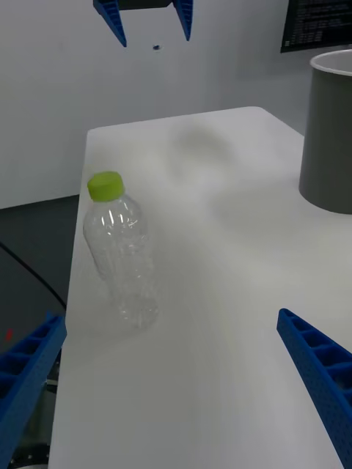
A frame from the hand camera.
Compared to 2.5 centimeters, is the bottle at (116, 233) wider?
yes
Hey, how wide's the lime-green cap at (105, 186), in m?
0.030 meters
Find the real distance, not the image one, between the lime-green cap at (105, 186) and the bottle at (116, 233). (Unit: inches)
1.7 inches
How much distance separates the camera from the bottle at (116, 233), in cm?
26.3 centimeters
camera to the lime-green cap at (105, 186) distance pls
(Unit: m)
0.248 meters
